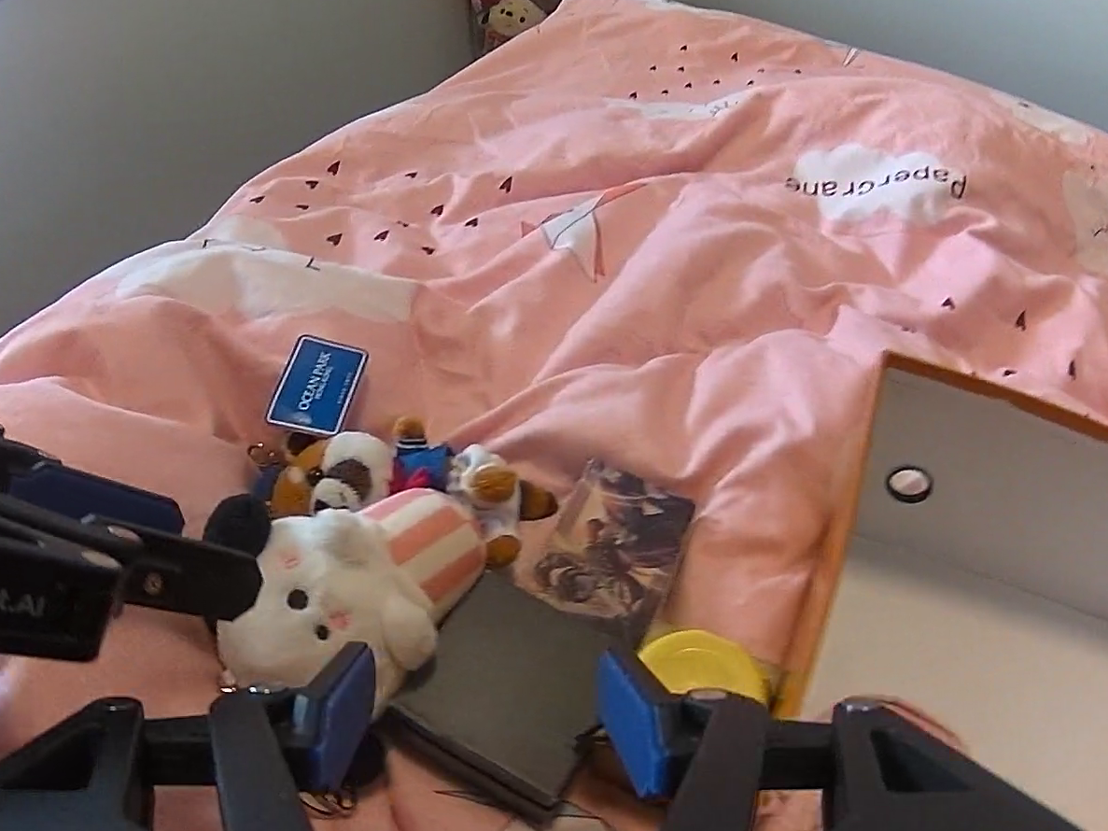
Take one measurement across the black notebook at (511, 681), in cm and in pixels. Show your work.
True span ~ 7.9 cm
Endpoints: (461, 784), (549, 604)
Span in pixels = sqrt((549 - 461)**2 + (784 - 604)**2) = 200 px
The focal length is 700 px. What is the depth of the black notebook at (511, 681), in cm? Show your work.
Depth = focal length * true span / span in pixels = 700 * 7.9 / 200 = 27.6 cm
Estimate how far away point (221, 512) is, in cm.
24.9
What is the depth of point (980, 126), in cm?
48.6
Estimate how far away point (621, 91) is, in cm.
77.1
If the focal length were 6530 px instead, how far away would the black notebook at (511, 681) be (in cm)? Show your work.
Depth = focal length * true span / span in pixels = 6530 * 7.9 / 200 = 257.9 cm
